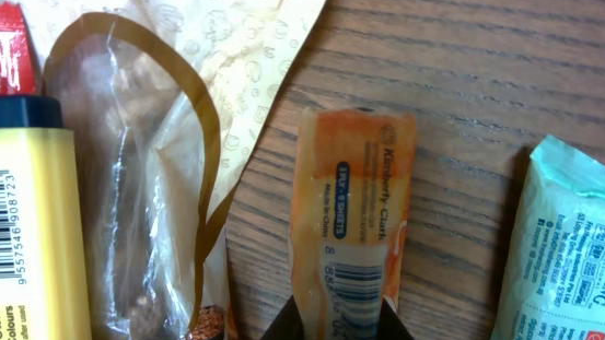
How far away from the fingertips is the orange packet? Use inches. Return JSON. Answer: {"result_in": 1.9}
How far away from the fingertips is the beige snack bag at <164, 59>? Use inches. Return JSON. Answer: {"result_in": 3.3}
